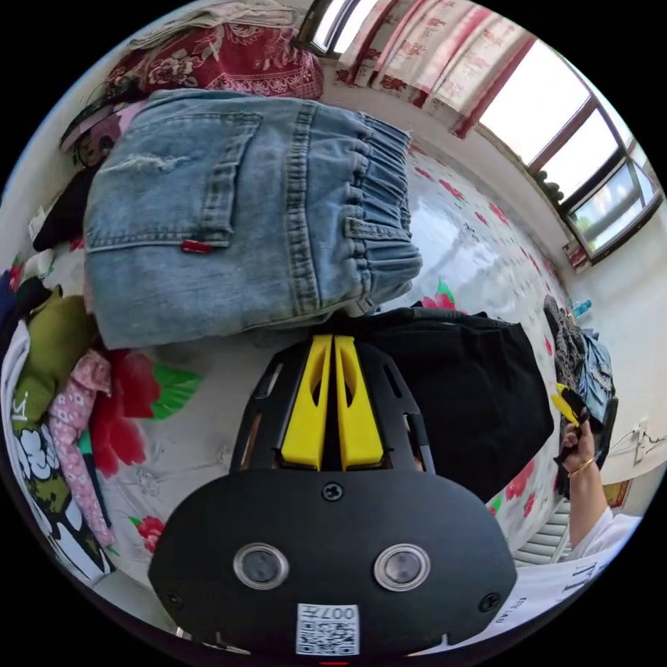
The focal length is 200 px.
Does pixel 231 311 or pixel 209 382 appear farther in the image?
pixel 209 382

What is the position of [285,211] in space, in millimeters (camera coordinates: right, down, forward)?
(-36, -92, 132)

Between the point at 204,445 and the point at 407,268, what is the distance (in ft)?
0.916

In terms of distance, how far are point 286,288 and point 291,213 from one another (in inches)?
2.30

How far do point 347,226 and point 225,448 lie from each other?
0.257m

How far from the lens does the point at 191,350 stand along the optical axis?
210 millimetres

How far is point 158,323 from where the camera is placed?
0.115 meters

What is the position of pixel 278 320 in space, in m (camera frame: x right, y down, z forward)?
(-0.040, -0.010, 0.141)

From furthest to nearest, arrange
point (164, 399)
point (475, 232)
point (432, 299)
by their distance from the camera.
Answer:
1. point (475, 232)
2. point (432, 299)
3. point (164, 399)

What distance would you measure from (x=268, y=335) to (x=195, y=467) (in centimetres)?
18.8

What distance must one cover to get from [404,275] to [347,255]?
0.169 ft

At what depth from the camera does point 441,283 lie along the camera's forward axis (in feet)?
1.289

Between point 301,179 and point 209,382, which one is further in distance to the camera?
point 209,382

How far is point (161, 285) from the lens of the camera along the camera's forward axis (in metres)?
0.112

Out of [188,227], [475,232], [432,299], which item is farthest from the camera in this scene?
[475,232]

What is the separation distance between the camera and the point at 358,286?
14.5cm

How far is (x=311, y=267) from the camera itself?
0.442 ft

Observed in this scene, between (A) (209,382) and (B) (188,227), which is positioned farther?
(A) (209,382)

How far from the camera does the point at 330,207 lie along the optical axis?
0.139 meters

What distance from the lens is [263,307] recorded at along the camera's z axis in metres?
0.134

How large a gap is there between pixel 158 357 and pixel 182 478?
152mm

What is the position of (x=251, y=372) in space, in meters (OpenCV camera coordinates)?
(-0.099, 0.047, 0.226)

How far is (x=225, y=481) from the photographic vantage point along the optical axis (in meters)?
0.045
